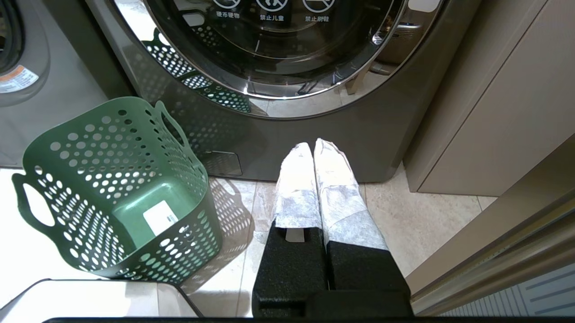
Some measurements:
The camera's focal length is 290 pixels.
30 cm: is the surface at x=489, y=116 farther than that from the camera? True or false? true
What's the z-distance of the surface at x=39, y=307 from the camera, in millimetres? 468 mm
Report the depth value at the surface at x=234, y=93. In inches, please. 23.6 in
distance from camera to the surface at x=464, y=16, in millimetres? 476 mm
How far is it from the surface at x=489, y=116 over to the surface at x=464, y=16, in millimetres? 231 mm
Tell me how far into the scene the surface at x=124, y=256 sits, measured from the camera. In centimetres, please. 72.8 cm
